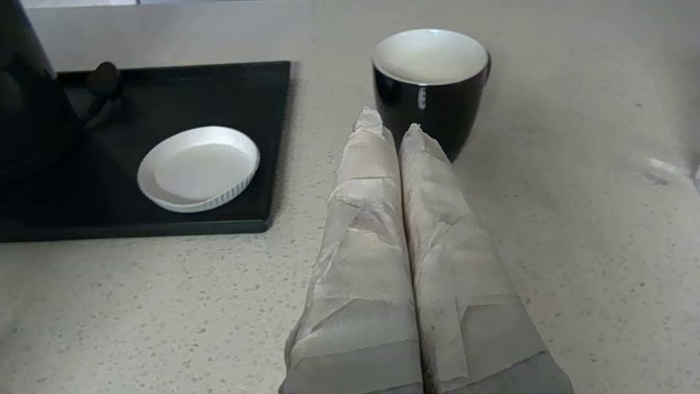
Tell me the distance between the camera and point (62, 371).
a) 0.322 meters
b) 0.212 meters
-> a
Depth of point (324, 12) from the viewer?
a) 0.646 meters
b) 0.355 meters
c) 0.108 meters
d) 0.196 meters
-> a
In terms of depth, which comes first from the camera: point (284, 133) or point (666, 342)?
a) point (666, 342)
b) point (284, 133)
-> a
How far is point (666, 342) from point (324, 12)?
a) 0.499 meters
b) 0.790 meters
-> a
How far back from the lens is point (161, 352)?
a) 0.032 meters
b) 0.329 meters
c) 0.151 meters
d) 0.069 meters
-> b
